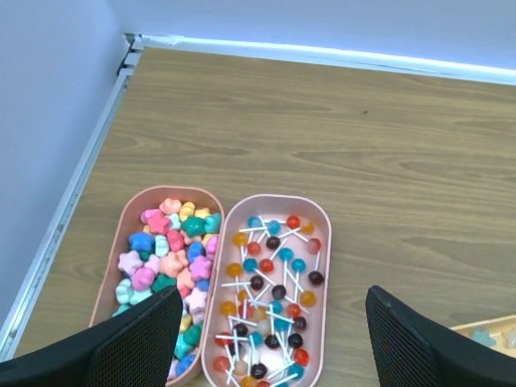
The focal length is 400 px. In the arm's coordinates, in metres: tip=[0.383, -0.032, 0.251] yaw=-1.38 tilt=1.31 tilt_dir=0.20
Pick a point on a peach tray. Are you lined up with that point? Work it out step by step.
Peach tray: pixel (271, 206)
Going straight down, the gripper lands at: (285, 373)
Gap right in the picture: about -0.015 m
Gap up in the picture: about 0.160 m
Picture right, in the arm's axes = (cos(yaw), sin(yaw)) = (cos(-1.38), sin(-1.38)) = (0.190, -0.982)
Picture up, in the arm's axes = (-sin(yaw), cos(yaw)) = (0.982, 0.190)
Move = gap right * picture right + gap up * picture up = -0.015 * (0.190, -0.982) + 0.160 * (0.982, 0.190) = (0.154, 0.045) m
New position = tip + move = (0.383, -0.032) + (0.154, 0.045) = (0.537, 0.013) m
Length of the move = sqrt(0.154^2 + 0.045^2) = 0.160 m
Lined up (within 0.02 m)? 0.160 >= 0.02, so no
